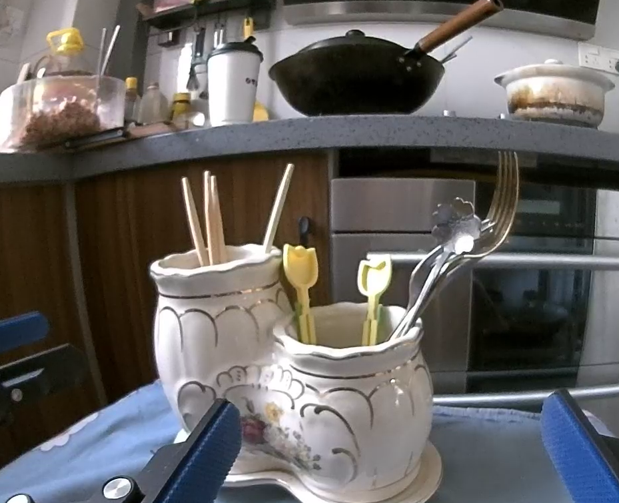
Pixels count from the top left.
quick q: pixel (100, 308) under 100 cm from the cam? -> Yes.
quick q: pixel (451, 436) under 65 cm from the cam? -> Yes.
quick q: pixel (140, 173) under 32 cm from the cam? -> No.
